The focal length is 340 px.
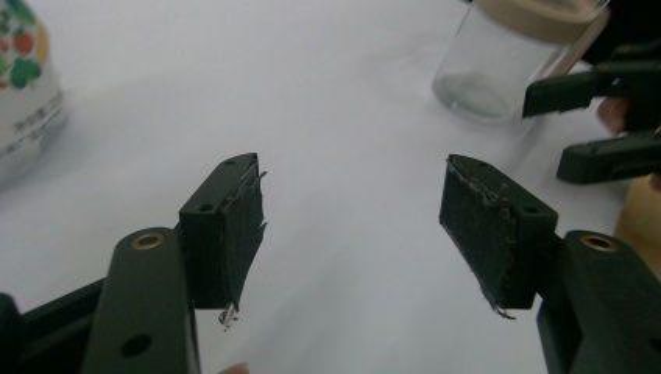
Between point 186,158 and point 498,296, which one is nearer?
point 498,296

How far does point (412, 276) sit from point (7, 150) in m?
0.208

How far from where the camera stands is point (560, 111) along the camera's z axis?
0.717 ft

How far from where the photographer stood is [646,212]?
244 mm

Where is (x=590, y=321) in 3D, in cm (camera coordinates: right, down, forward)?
(4.3, 2.2, 5.5)

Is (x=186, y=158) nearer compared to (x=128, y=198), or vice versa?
(x=128, y=198)

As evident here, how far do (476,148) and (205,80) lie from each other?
212 mm

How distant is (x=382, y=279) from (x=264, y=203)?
77 millimetres

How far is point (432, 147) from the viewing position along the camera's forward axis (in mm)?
252

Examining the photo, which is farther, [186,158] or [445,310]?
[186,158]

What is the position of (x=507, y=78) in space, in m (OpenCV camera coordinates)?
(0.132, -0.081, 0.250)

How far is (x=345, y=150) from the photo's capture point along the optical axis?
0.762 ft

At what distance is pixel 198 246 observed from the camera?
0.077 m

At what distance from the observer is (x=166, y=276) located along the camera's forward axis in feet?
0.207

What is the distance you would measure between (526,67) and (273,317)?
0.777 feet

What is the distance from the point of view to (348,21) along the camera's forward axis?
13.93 inches

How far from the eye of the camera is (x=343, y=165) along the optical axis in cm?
22.2

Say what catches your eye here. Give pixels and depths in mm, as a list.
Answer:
- jar (499, 66): 246 mm
